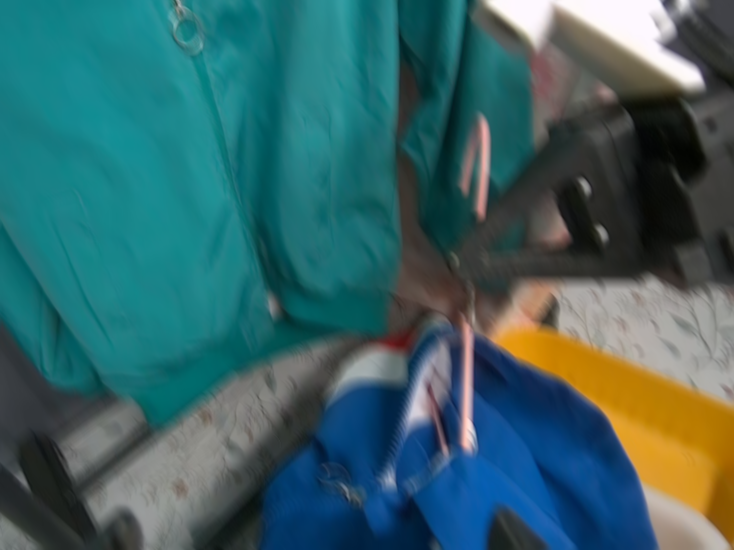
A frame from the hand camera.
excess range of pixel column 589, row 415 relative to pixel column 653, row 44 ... 0.103 m.
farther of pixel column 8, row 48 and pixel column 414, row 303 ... Pixel column 414, row 303.
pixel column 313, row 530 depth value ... 0.255 m.
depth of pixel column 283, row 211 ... 0.359 m.
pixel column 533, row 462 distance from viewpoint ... 0.285 m.
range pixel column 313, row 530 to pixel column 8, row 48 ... 0.322 m.
